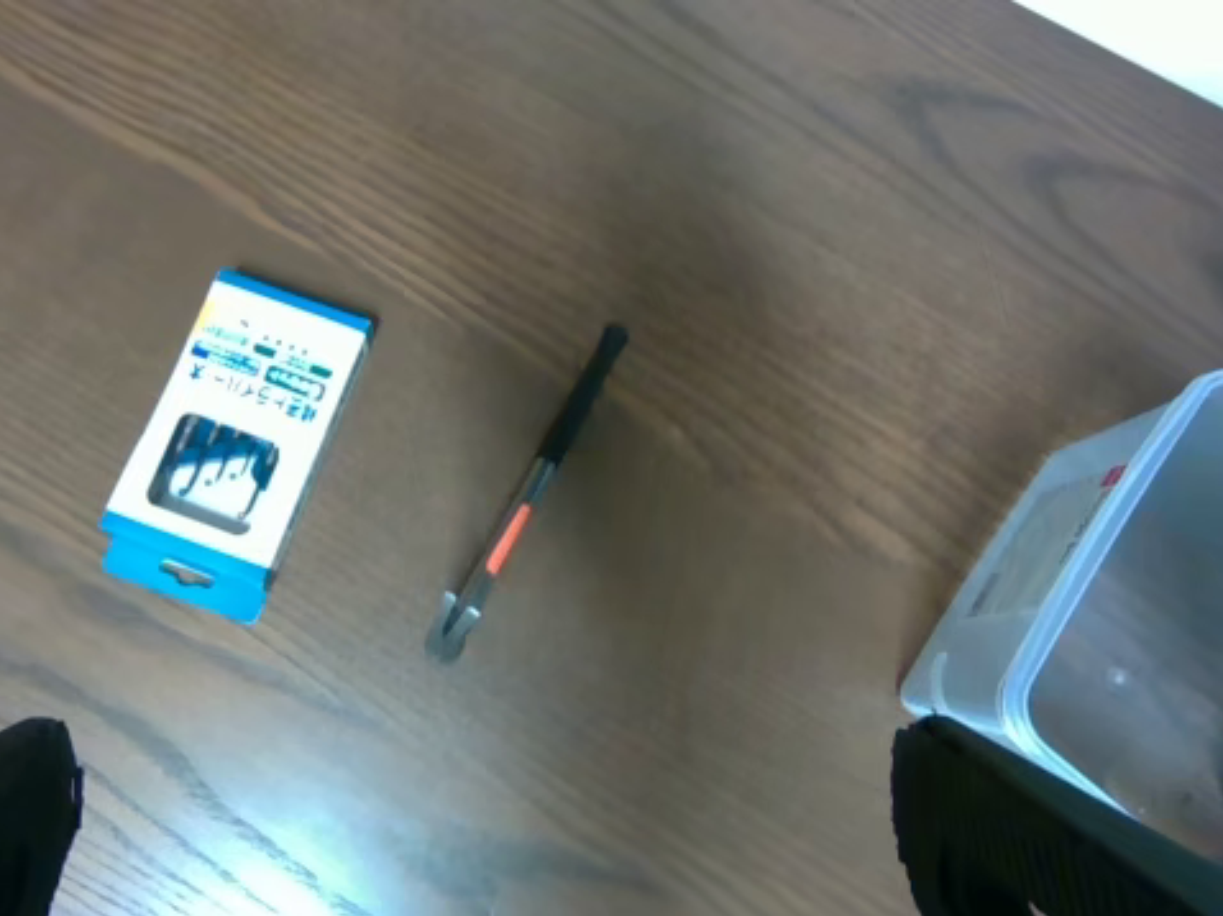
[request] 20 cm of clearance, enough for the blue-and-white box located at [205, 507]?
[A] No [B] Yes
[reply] B
